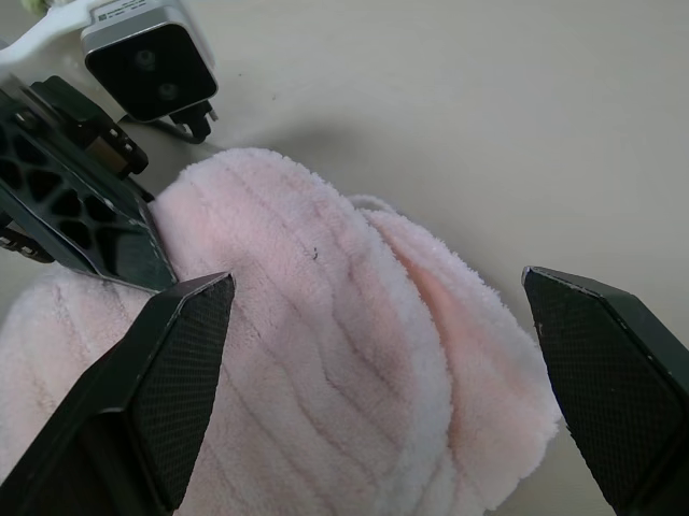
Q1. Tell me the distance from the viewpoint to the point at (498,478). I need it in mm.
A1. Around 100 millimeters

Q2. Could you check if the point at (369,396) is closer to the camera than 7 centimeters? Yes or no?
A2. No

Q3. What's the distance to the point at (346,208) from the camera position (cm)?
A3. Around 12.5 centimeters

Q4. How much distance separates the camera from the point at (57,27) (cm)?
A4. Around 14.6 centimeters

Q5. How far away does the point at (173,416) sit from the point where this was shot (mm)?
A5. Around 68 millimeters

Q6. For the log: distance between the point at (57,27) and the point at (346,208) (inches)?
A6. Around 4.8 inches

